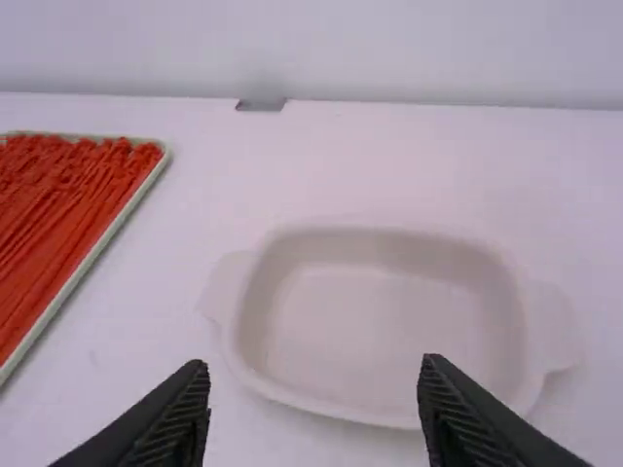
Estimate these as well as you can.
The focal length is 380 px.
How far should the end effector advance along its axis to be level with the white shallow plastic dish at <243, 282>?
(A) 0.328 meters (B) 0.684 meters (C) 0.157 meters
C
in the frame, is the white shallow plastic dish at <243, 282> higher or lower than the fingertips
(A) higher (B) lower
A
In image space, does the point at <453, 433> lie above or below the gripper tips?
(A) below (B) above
A
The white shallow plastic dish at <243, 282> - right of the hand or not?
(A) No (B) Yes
A
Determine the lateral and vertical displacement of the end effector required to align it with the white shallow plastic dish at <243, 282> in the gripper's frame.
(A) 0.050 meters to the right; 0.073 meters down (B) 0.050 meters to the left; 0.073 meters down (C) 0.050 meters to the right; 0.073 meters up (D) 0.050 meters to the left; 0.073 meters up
B
